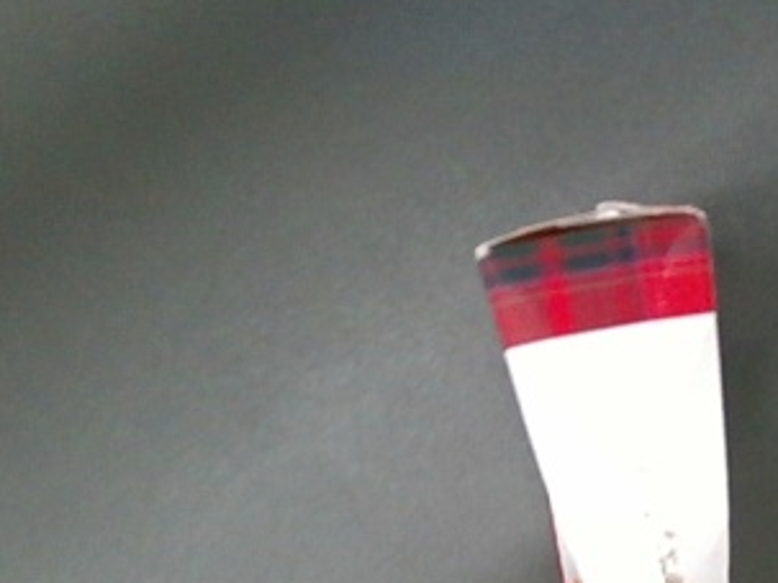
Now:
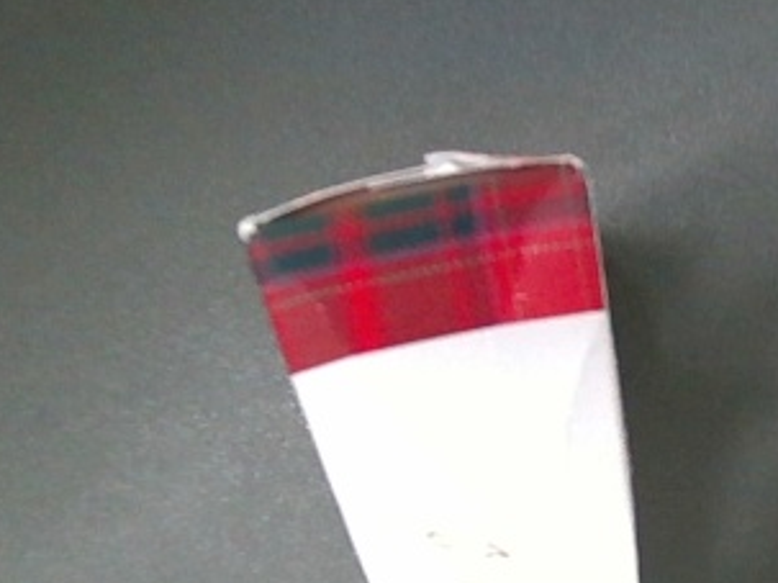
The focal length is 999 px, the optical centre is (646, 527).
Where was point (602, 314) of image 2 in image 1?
[712, 314]
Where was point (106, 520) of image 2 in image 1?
[276, 445]
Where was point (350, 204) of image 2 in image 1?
[551, 237]
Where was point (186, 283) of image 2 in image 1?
[346, 260]
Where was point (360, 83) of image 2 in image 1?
[489, 105]
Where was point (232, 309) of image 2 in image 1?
[382, 281]
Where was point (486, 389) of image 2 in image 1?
[638, 362]
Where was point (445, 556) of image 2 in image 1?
[606, 470]
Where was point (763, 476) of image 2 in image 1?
out of view
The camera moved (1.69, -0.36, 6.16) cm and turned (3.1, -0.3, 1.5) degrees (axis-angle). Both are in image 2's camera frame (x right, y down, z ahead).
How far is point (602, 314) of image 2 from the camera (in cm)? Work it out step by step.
Match in image 1: (712, 314)
Lens distortion: small
Corrected for the turn = (712, 314) rotated by (-3.1, 0.3, -1.5) degrees = (712, 368)
Disparity in x = 712 - 602 = 110 px
Pixels from centre = 712 - 646 = 66 px
Depth = (focal length × move right - pixels from centre × move ahead) / disparity = (999 × 1.69 - 66 × 6.16) / 110 = (1688.31 - 406.56) / 110 = 1281.75 / 110 = 11.7 cm
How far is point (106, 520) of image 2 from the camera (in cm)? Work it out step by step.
Match in image 1: (276, 445)
Lens distortion: small
Corrected for the turn = (276, 445) rotated by (-3.1, 0.3, -1.5) degrees = (282, 509)
Disparity in x = 282 - 106 = 176 px
Pixels from centre = 282 - 646 = -364 px
Depth = (focal length × move right - pixels from centre × move ahead) / disparity = (999 × 1.69 - (-364) × 6.16) / 176 = (1688.31 - (-2242.24)) / 176 = 3930.55 / 176 = 22.3 cm
